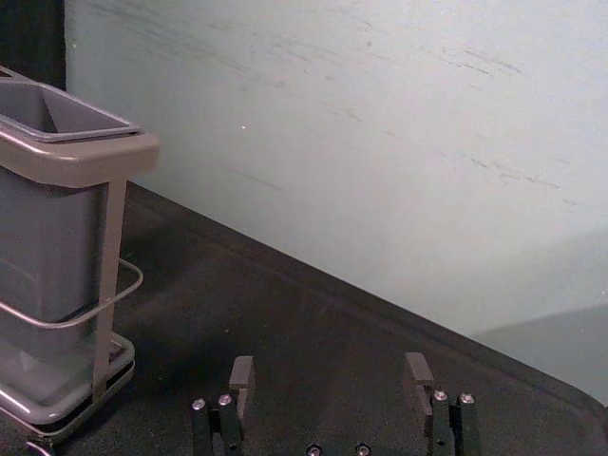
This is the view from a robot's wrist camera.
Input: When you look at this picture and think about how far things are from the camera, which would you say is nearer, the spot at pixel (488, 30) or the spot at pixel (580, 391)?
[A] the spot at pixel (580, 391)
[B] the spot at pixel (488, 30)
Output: [A] the spot at pixel (580, 391)
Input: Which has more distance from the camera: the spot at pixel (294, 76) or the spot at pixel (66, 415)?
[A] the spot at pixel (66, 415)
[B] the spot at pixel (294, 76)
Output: [B] the spot at pixel (294, 76)
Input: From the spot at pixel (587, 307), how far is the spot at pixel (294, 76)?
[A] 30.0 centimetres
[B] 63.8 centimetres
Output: [B] 63.8 centimetres
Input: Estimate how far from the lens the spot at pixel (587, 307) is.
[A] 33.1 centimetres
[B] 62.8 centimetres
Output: [B] 62.8 centimetres
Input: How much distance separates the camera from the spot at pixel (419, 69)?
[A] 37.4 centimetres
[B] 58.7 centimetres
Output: [B] 58.7 centimetres
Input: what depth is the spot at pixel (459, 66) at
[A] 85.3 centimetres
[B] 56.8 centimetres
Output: [B] 56.8 centimetres
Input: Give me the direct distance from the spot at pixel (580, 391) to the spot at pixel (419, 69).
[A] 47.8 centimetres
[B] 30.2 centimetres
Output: [A] 47.8 centimetres
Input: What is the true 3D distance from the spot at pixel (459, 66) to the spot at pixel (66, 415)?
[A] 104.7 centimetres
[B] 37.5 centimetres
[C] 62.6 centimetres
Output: [C] 62.6 centimetres
